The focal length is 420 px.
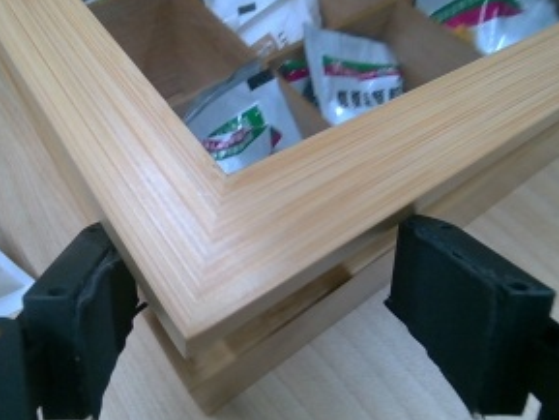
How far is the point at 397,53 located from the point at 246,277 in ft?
0.504

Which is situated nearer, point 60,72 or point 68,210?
point 60,72

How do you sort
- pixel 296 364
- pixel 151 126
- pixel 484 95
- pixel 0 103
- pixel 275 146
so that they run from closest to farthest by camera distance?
pixel 151 126 < pixel 484 95 < pixel 275 146 < pixel 296 364 < pixel 0 103

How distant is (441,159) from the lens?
0.092m

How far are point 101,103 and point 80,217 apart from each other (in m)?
0.131

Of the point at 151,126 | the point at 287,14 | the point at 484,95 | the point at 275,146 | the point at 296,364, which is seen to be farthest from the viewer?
the point at 287,14

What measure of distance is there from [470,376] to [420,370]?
0.365 feet

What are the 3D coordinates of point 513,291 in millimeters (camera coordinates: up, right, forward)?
(-13, 36, 69)

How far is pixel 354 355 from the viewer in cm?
17.9

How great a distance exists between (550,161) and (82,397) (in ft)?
0.813

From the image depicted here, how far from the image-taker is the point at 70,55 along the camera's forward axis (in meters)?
0.090

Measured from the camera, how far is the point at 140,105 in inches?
3.39

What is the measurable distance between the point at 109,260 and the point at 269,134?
0.263 feet

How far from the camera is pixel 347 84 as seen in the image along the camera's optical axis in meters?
0.164

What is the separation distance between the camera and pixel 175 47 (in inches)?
8.03

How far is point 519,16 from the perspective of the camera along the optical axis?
200 millimetres

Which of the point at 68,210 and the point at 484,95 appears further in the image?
the point at 68,210

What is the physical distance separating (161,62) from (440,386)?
19.3 centimetres

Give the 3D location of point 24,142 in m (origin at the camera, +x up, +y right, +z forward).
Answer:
(0.038, -0.142, 0.218)

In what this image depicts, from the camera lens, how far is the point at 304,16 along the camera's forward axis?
20.4 centimetres

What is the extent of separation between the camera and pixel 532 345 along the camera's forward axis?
0.073m

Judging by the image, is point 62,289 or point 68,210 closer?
point 62,289

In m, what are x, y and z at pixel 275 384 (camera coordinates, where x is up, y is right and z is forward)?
(-0.070, -0.002, 0.170)
